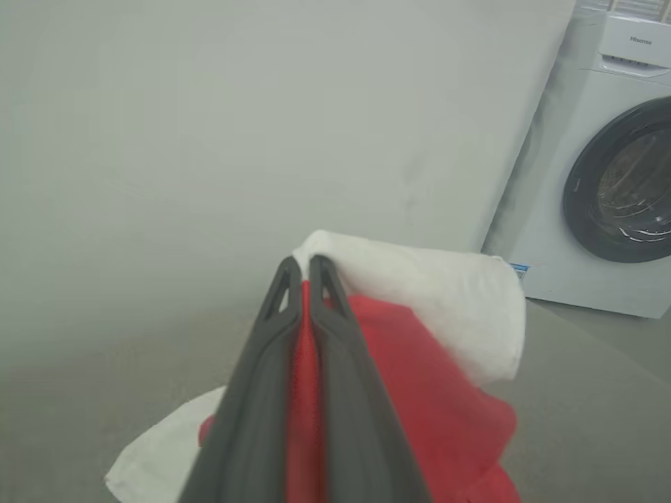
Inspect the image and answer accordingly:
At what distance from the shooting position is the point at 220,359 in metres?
0.357

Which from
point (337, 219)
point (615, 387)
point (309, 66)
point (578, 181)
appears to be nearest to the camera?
point (615, 387)

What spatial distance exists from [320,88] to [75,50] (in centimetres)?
31.6

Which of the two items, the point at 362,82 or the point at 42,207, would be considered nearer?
the point at 42,207

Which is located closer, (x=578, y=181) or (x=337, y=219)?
(x=337, y=219)

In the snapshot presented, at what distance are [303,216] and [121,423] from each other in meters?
0.410

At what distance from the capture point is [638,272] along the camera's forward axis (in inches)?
39.98

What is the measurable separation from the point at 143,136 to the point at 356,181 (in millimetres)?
369

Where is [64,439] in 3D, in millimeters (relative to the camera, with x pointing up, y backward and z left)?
(-149, -258, 213)

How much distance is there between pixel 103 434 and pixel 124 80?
361 millimetres

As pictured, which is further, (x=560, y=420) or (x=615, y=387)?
(x=615, y=387)

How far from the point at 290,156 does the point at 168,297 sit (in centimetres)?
29.1

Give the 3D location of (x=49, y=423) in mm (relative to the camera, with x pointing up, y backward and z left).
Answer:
(-142, -269, 235)

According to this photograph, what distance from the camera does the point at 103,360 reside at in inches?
13.38

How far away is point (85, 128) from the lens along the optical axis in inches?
14.44

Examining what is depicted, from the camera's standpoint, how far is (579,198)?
0.895m

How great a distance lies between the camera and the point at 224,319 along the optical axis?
16.49 inches

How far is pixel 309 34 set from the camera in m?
0.479

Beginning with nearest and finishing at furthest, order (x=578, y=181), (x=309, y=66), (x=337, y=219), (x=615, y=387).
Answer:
1. (x=615, y=387)
2. (x=309, y=66)
3. (x=337, y=219)
4. (x=578, y=181)

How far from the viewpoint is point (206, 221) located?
50.3 centimetres

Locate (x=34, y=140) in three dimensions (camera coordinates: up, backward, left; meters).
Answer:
(0.120, -0.344, 0.323)

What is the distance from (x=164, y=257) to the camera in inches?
19.18
